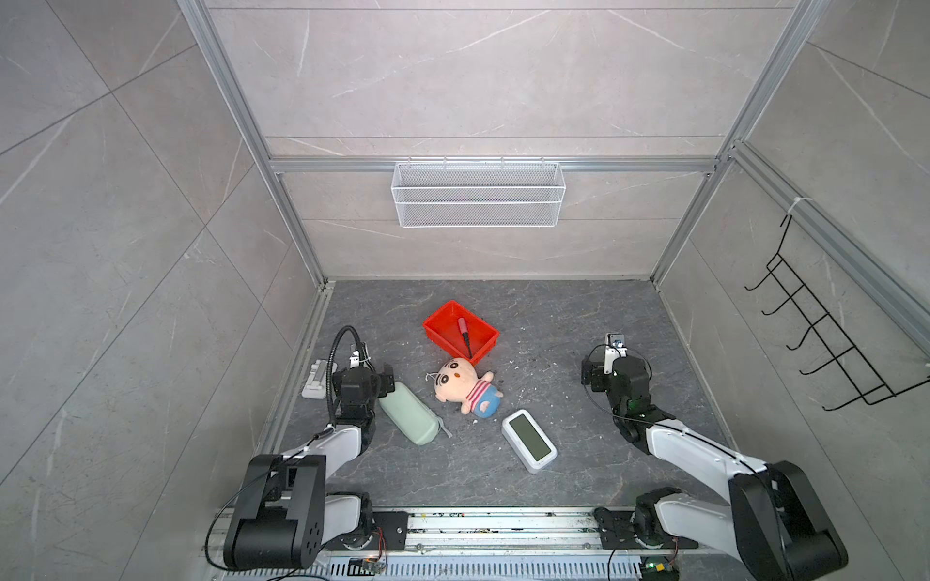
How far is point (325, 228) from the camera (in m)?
1.110
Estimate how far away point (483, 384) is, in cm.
90.5
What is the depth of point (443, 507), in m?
0.784
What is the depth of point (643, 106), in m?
0.852
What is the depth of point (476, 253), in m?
1.199
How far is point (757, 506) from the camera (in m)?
0.423
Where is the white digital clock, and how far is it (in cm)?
(536, 451), 81.7 cm
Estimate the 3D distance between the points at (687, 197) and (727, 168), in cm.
11.9
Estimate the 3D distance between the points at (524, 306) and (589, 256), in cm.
28.9
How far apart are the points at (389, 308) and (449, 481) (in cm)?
57.3
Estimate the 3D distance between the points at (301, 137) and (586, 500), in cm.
111.0
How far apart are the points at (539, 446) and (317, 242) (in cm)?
91.9
